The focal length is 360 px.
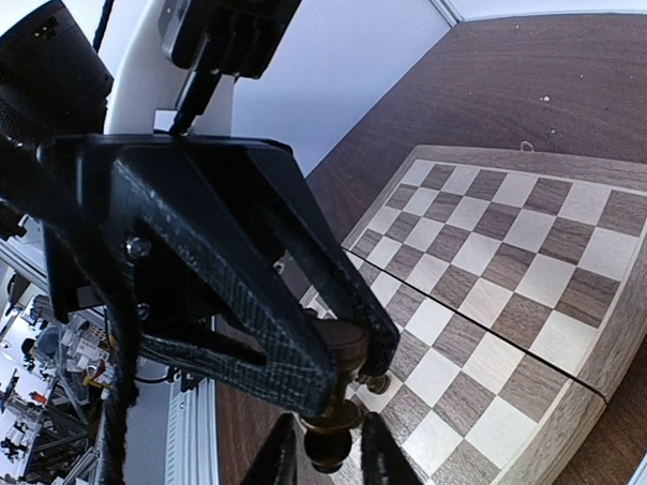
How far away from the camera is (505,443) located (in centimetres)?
15.2

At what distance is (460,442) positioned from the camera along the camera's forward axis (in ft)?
0.559

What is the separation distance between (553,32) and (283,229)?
0.474m

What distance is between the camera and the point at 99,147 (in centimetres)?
8.5

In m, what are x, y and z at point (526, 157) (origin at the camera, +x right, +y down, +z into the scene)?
(0.162, -0.067, 0.254)

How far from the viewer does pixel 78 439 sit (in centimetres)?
251.2

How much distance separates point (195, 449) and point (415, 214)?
38.5cm

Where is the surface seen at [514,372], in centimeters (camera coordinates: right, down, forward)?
(10.5, 7.1, 17.2)

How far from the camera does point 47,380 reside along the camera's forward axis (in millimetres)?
2700

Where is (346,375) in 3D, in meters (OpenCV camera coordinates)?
(0.005, 0.028, 0.074)

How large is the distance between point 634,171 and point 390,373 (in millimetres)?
215

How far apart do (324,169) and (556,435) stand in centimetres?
54.3

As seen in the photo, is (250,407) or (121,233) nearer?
(121,233)

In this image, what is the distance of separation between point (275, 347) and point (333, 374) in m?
0.013

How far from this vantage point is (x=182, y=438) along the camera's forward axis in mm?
429

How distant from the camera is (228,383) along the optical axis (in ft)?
0.274

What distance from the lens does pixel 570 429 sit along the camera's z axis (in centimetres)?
13.0

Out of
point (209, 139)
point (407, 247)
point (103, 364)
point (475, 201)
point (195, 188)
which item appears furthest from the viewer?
point (103, 364)

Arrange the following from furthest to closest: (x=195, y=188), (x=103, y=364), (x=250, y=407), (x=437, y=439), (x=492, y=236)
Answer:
(x=103, y=364) → (x=250, y=407) → (x=492, y=236) → (x=437, y=439) → (x=195, y=188)

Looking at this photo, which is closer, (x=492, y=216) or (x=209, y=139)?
(x=209, y=139)

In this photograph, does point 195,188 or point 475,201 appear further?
point 475,201

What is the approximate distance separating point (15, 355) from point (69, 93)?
3962mm

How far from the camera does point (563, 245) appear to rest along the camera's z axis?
7.51 inches
